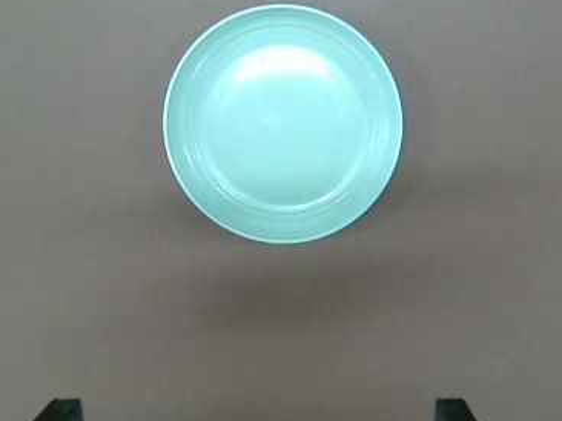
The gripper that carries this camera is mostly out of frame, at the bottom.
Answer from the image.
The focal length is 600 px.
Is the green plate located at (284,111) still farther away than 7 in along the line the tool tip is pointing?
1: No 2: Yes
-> 2
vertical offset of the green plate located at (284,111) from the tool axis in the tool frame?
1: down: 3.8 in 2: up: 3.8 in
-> 2
